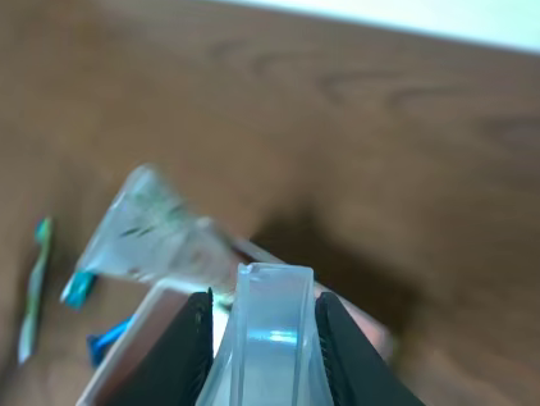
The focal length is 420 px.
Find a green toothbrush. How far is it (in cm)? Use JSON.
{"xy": [44, 233], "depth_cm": 58.2}
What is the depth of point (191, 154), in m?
0.556
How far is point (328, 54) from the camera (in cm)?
54.6
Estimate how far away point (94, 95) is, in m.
0.694
